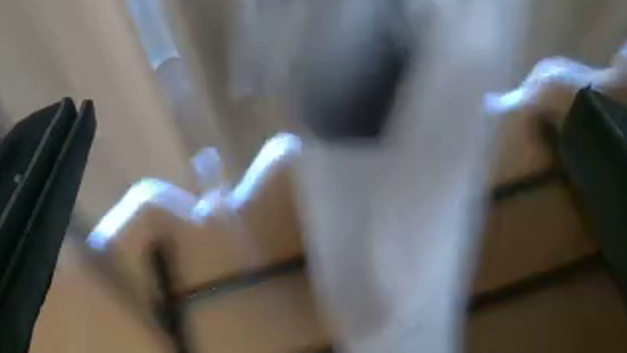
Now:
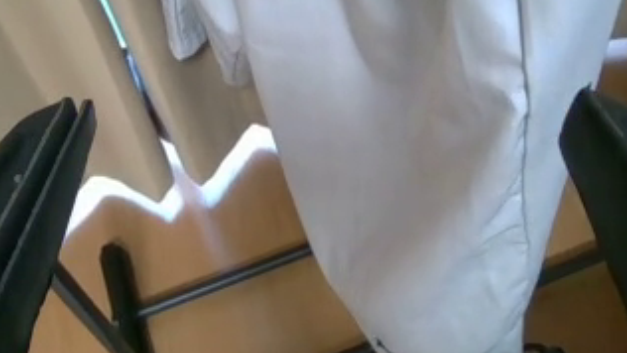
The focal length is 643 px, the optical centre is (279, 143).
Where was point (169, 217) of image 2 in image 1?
[203, 217]
